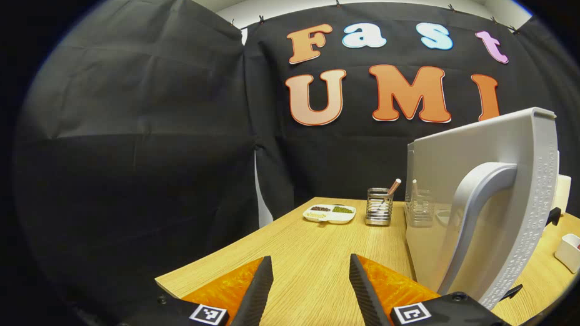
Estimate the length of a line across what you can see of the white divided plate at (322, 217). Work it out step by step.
True size ≈ 16.8 cm
Edge pixels: (303, 214), (355, 214)
Apparent size = 355 - 303 = 52 px
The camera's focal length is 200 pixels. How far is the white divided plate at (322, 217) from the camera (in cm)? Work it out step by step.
Depth = focal length * true size / apparent size = 200 * 16.8 / 52 = 64.6 cm
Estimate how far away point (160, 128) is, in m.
0.551
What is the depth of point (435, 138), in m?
0.251
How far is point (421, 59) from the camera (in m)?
0.689
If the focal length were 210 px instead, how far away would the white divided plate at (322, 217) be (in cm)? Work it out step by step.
Depth = focal length * true size / apparent size = 210 * 16.8 / 52 = 67.8 cm
